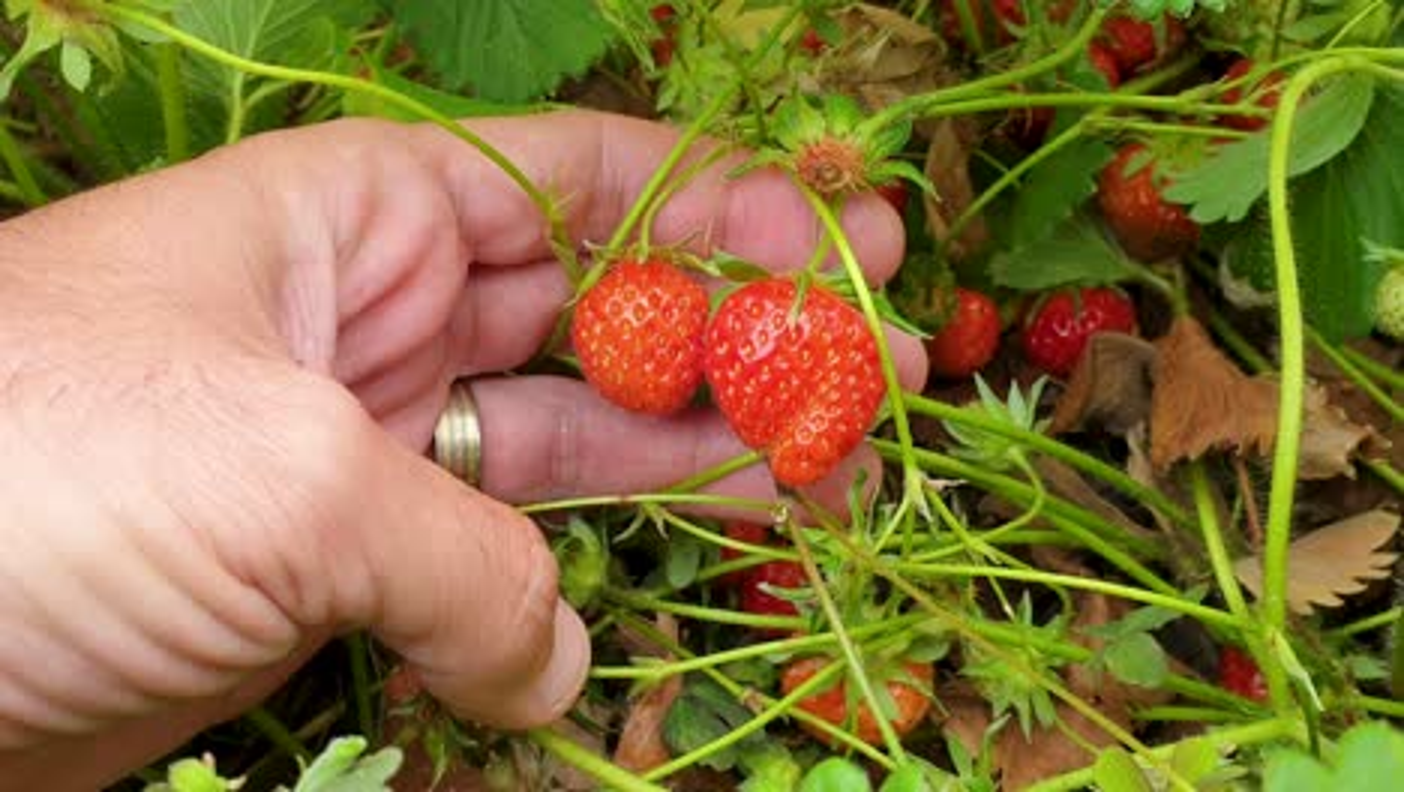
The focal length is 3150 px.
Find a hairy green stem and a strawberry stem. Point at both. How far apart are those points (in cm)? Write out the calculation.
Hairy green stem: at (1288, 370), depth ≈ 55.5 cm
Strawberry stem: at (880, 343), depth ≈ 56.6 cm
Difference across the image ≈ 7.1 cm
Depth difference = 56.6 - 55.5 = 1.1 cm
Distance = sqrt(difference across the image^2 + depth difference^2) = sqrt(7.1^2 + 1.1^2) = 7.2 cm
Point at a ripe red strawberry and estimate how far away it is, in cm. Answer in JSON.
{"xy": [793, 376], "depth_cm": 57.1}
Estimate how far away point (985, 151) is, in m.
0.730
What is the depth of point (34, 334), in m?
0.530
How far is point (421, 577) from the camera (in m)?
0.537
